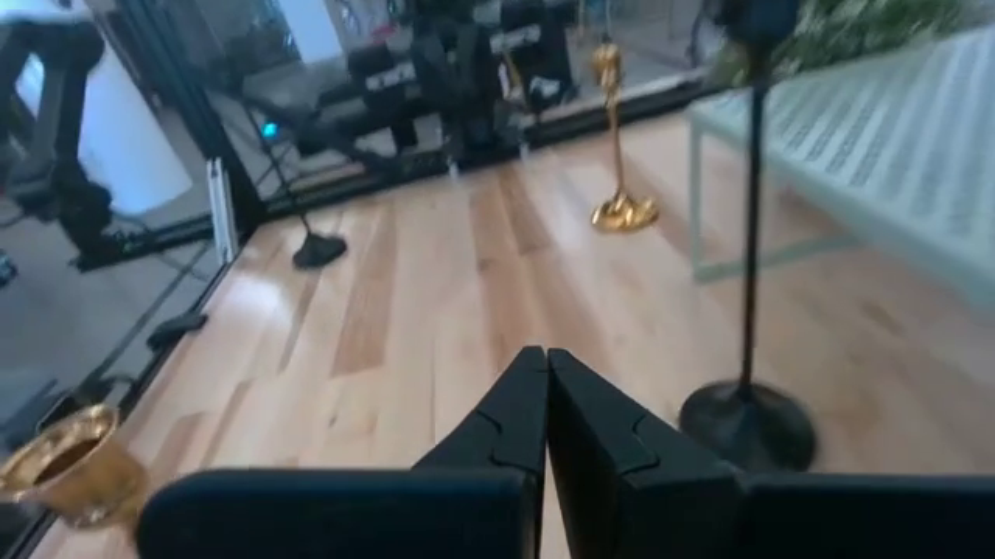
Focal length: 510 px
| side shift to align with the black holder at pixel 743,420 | 11.4cm right |
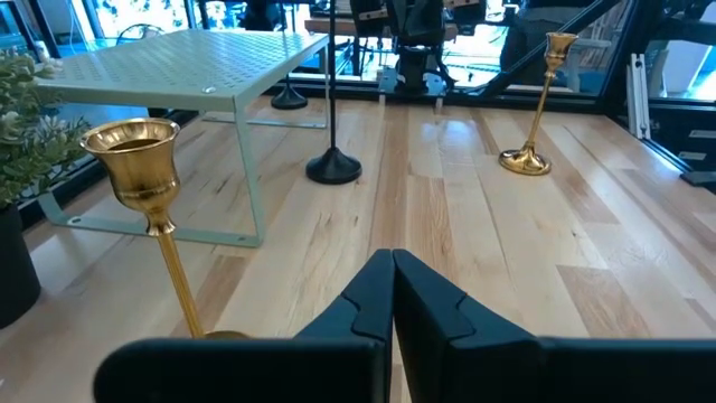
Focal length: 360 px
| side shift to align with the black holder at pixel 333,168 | 4.4cm left |
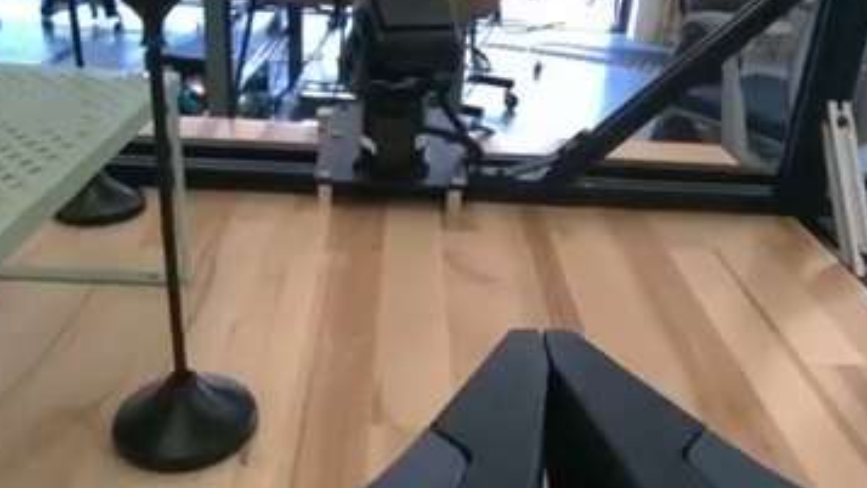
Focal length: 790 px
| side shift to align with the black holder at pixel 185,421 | 15.4cm left |
